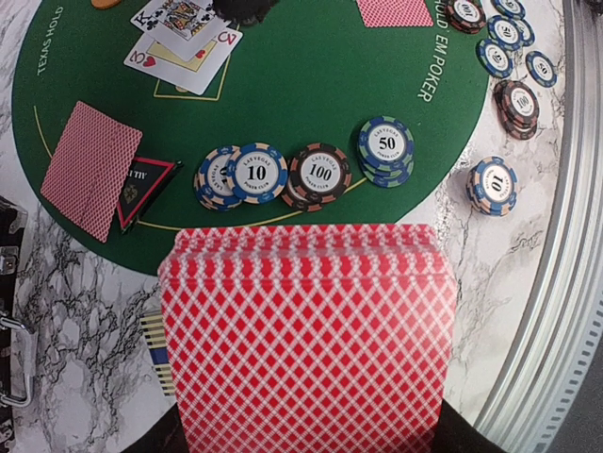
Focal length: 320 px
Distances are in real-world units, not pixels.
distance from the spot at pixel (414,416) to the spot at pixel (395,121)? Tell me briefly.
Approximately 19.3 cm.
Compare the spot at pixel (395,121) with the spot at pixel (414,416): which one is closer to the camera? Tell me briefly.
The spot at pixel (414,416) is nearer.
Say how far the spot at pixel (490,171) is from the spot at pixel (327,288). Tell me briefly.
Straight line: 19.5 cm.
